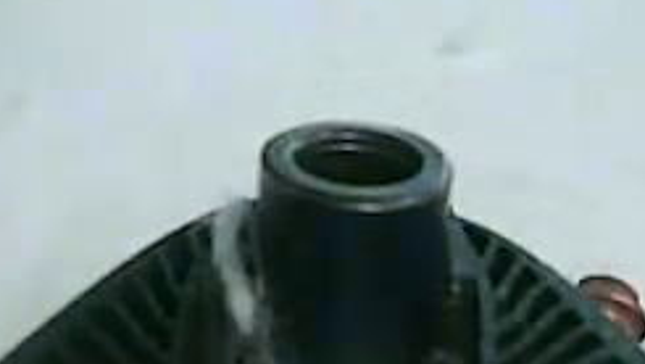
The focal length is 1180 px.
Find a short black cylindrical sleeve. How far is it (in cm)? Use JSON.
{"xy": [356, 302], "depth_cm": 11.7}
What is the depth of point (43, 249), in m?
0.275
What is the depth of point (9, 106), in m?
0.309
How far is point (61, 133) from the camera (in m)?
0.305
